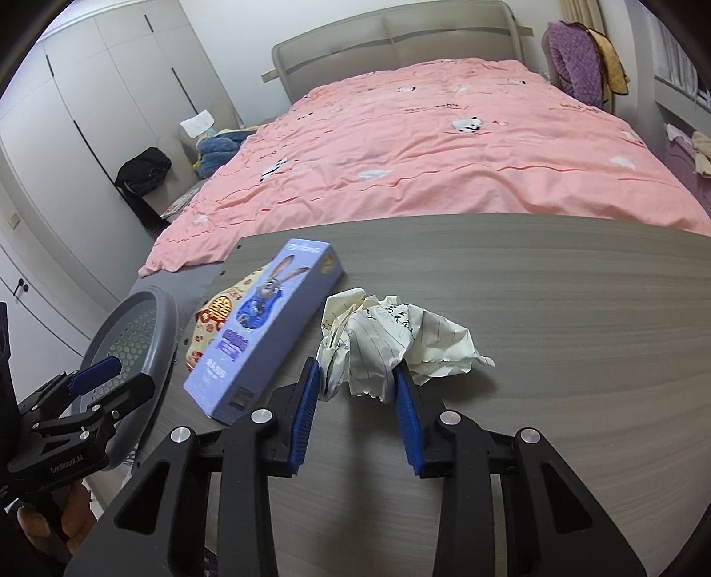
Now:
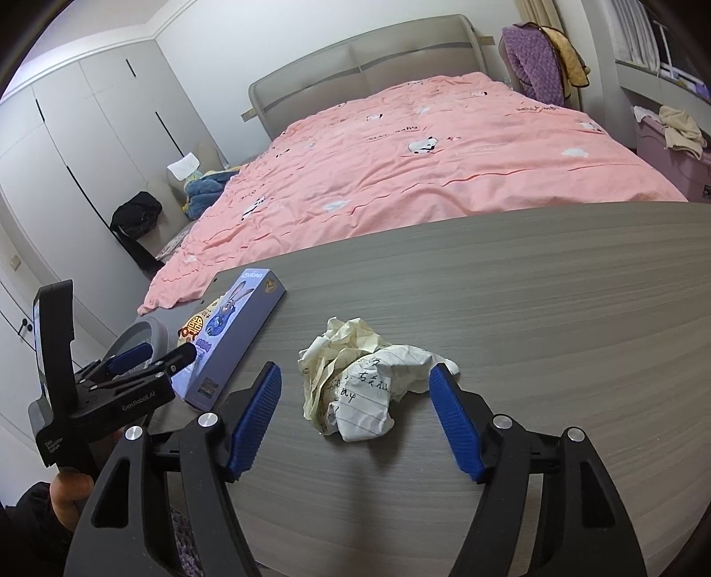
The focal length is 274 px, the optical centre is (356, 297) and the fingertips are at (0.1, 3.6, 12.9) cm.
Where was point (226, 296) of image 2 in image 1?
[264, 273]
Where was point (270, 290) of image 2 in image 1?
[327, 270]
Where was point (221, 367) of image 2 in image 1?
[260, 371]
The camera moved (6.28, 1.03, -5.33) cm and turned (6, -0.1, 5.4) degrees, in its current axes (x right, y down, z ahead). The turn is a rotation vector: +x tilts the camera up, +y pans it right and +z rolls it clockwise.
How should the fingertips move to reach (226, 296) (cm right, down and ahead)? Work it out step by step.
In image 1: (264, 273)
Lens distortion: too large to triangulate
Estimated depth ≈ 26.1 cm
Right of the camera ≈ -13.4 cm
Down from the camera ≈ -0.1 cm
From the fingertips = (right, down, depth) - fingertips = (-13.4, -0.1, 26.1) - (0.1, 3.6, 12.9) = (-13.5, -3.7, 13.2) cm
Would the fingertips close on that exact spot? no
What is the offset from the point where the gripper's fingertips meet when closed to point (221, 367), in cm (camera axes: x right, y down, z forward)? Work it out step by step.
In image 1: (260, 371)
Lens distortion: too large to triangulate
Estimated depth ≈ 21.8 cm
Right of the camera ≈ -12.1 cm
Down from the camera ≈ 6.3 cm
From the fingertips = (right, down, depth) - fingertips = (-12.1, 6.3, 21.8) - (0.1, 3.6, 12.9) = (-12.2, 2.7, 8.9) cm
Would the fingertips close on that exact spot? no
